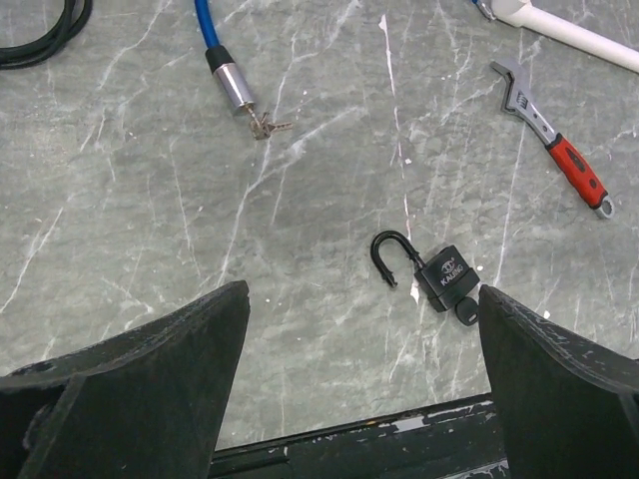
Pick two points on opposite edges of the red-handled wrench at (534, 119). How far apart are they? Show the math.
Physical size ≈ 24.6 cm
Edges: (495, 62), (601, 216)
Size in the image = √((601 - 495)² + (216 - 62)²) = 187 px
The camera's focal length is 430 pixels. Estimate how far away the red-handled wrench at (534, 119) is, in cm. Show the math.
Distance from the camera = focal length × physical size / size in the image = 430 × 24.6 / 187 = 56.6 cm
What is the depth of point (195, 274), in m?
0.362
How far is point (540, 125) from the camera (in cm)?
54.7
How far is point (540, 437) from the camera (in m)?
0.091
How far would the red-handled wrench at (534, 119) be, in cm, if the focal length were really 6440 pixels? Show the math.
Distance from the camera = focal length × physical size / size in the image = 6440 × 24.6 / 187 = 847.2 cm
